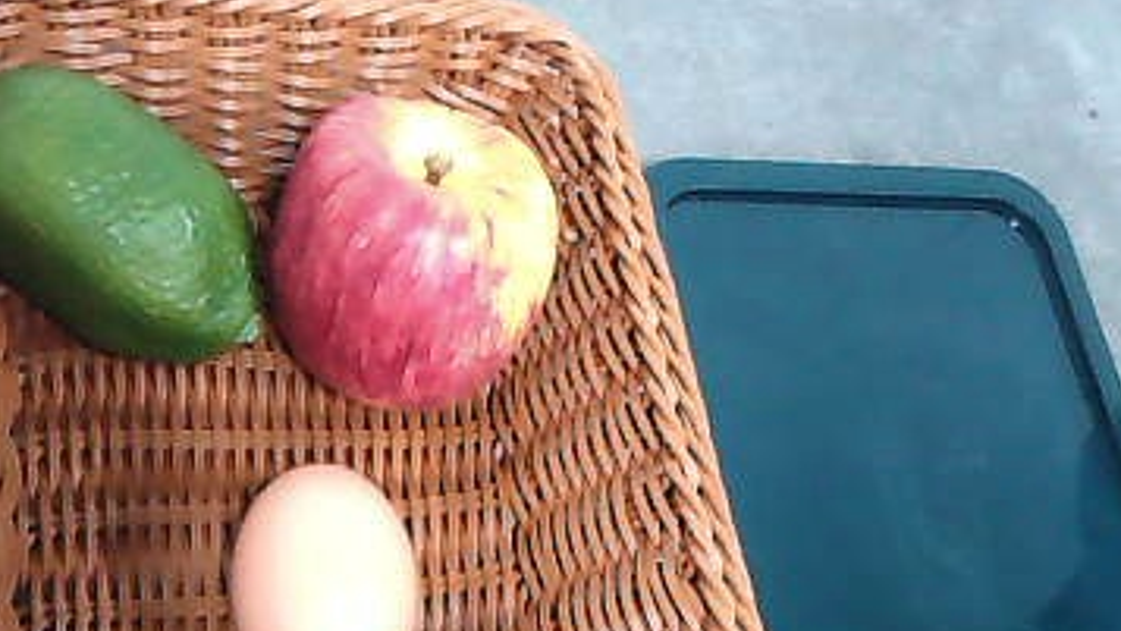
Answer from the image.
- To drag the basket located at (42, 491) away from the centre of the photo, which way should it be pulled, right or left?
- left
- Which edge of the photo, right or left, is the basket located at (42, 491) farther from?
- right
